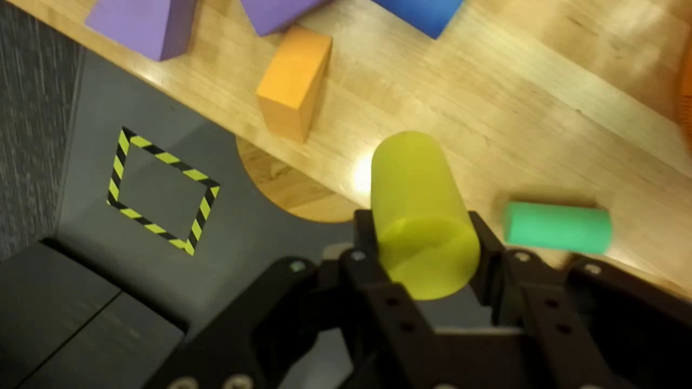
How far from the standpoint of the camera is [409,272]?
5.68 inches

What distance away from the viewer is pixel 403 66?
0.321m

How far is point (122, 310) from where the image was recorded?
188.1 cm

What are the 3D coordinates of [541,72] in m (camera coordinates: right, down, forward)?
(0.148, -0.093, 0.299)

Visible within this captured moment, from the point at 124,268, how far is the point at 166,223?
42.4 cm

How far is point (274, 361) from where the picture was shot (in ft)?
0.324

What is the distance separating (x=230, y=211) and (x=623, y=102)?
1.567 meters

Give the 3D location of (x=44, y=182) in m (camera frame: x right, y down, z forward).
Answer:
(-1.402, -0.060, 1.843)

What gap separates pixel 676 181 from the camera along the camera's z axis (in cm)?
31.1

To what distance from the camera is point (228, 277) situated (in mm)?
1852

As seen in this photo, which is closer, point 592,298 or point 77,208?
point 592,298

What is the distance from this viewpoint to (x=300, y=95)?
0.295m

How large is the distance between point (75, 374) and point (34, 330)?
0.848ft

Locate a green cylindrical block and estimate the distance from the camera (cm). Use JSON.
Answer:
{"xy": [559, 227], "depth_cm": 31.7}

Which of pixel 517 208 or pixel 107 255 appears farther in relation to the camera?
pixel 107 255

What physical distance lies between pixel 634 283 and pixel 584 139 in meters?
0.239

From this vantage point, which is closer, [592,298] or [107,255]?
[592,298]

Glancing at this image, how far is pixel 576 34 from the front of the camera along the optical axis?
0.284m
